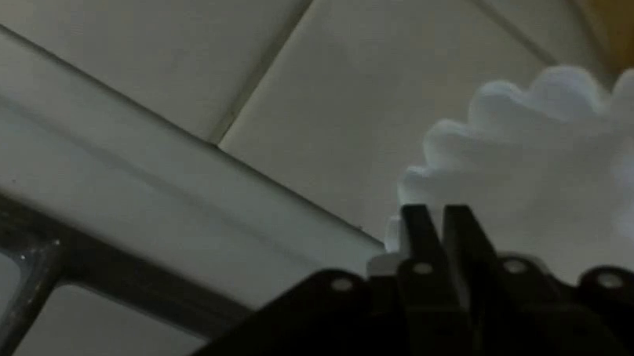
Operator: How much distance lies between the spot at pixel (13, 12) and the spot at pixel (62, 139), point to point? Give it in cm. Number only.
Robot: 3.7
Operator: Looking at this photo, what's the depth of the spot at pixel (268, 314)? Give it in cm. Number only.
Robot: 11.1
Operator: Is distance camera to the spot at pixel (507, 190) smaller than 8 centimetres? Yes or no?
Robot: no
Operator: What's the camera's distance to the spot at pixel (357, 161)? Give it in cm. Number only.
Robot: 18.9
Operator: what is distance of the spot at pixel (137, 155) to the camera
Give it in cm. Number only.
Robot: 17.6
